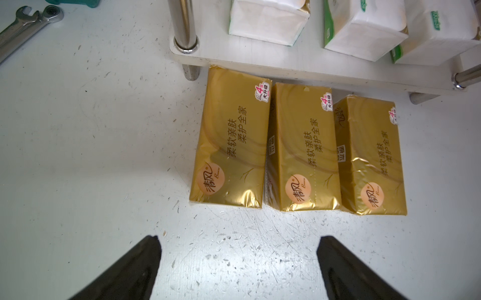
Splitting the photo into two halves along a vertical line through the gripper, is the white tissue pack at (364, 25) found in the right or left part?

right

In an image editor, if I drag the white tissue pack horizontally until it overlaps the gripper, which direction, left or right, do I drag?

left

